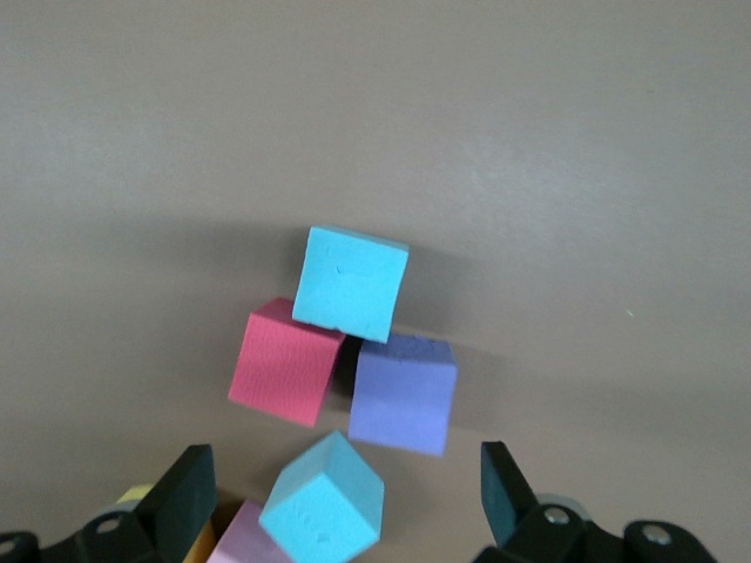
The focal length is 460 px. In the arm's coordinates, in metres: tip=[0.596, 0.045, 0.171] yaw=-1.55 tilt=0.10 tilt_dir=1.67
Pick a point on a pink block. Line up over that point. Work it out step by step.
Pink block: pixel (288, 357)
Where the gripper would land: (379, 354)
Offset right in the image ≈ -0.057 m
Offset up in the image ≈ -0.001 m
Image right, in the arm's axes = (cos(yaw), sin(yaw)) = (cos(-1.55), sin(-1.55)) = (0.021, -1.000)
Image up, in the arm's axes = (-sin(yaw), cos(yaw)) = (1.000, 0.021)
Move = offset right · image right + offset up · image up = -0.057 · (0.021, -1.000) + (-0.001) · (1.000, 0.021) = (-0.002, 0.057) m
New position = tip + move = (0.596, 0.045) + (-0.002, 0.057) = (0.594, 0.102) m
Distance to move = √((-0.002)² + 0.057²) = 0.057 m
Already lined up (within 0.02 m)? 0.057 ≥ 0.02, so no
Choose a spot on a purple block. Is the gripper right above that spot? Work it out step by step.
Purple block: pixel (405, 380)
Where the gripper would land: (379, 354)
Offset right in the image ≈ 0.016 m
Offset up in the image ≈ -0.016 m
Image right, in the arm's axes = (cos(yaw), sin(yaw)) = (cos(-1.55), sin(-1.55)) = (0.021, -1.000)
Image up, in the arm's axes = (-sin(yaw), cos(yaw)) = (1.000, 0.021)
Move = offset right · image right + offset up · image up = 0.016 · (0.021, -1.000) + (-0.016) · (1.000, 0.021) = (-0.016, -0.016) m
New position = tip + move = (0.596, 0.045) + (-0.016, -0.016) = (0.580, 0.029) m
Distance to move = √((-0.016)² + (-0.016)²) = 0.023 m
Lined up (within 0.02 m)? 0.023 ≥ 0.02, so no
